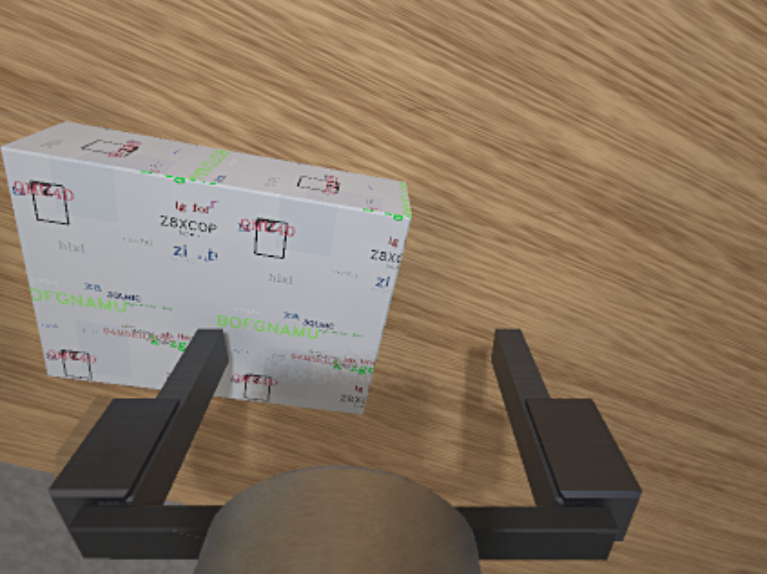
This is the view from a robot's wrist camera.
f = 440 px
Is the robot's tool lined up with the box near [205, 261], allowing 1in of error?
no

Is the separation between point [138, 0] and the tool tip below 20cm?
yes

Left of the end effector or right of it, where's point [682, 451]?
right

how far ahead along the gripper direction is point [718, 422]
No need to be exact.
0.05m

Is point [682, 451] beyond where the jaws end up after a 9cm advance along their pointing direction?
no

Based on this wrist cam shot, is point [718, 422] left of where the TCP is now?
no

